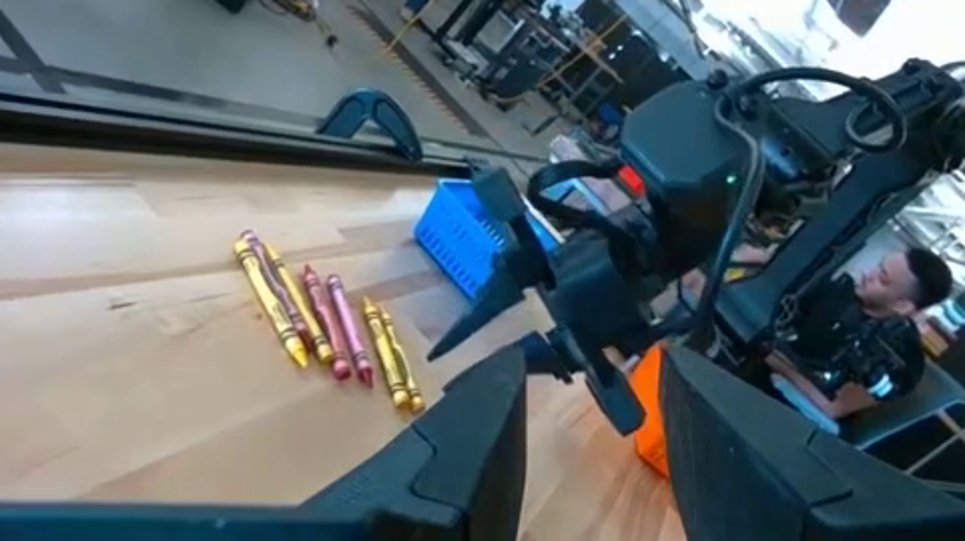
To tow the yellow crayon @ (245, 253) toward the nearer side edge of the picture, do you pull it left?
yes
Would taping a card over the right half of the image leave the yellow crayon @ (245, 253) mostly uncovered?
yes
